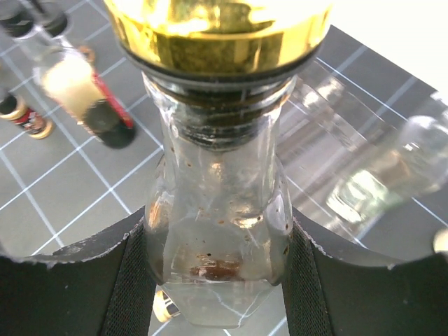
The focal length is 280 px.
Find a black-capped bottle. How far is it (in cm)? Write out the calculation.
Location: (15, 111)
Edge pixels: (16, 125), (27, 106)
Apparent span = sqrt((27 - 16)^2 + (125 - 106)^2) = 22 px
Physical span: about 3.6 cm
Depth = focal length * physical span / apparent span = 280 * 3.6 / 22 = 45.8 cm
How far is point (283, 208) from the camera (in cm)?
9.8
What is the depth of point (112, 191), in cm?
44.4
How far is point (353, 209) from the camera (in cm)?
38.7
